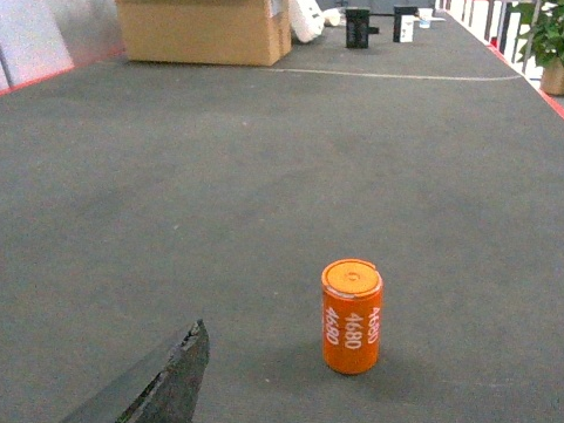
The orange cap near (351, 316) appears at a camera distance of 13.3 inches.
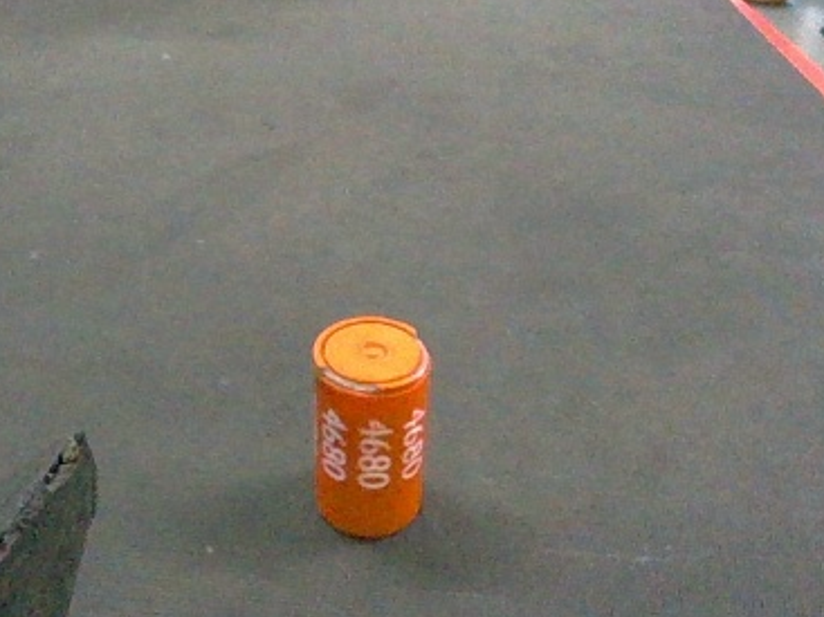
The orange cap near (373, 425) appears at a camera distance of 13.2 inches.
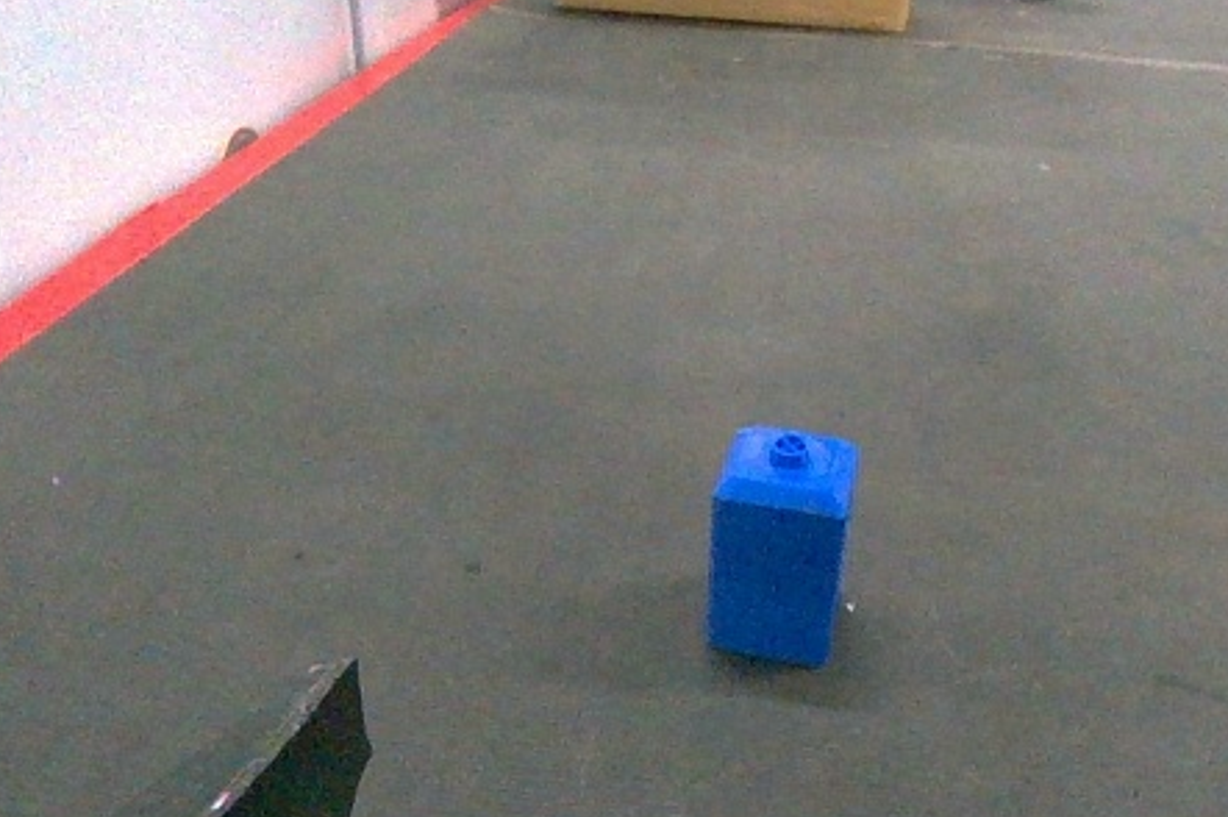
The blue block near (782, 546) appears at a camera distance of 15.0 inches.
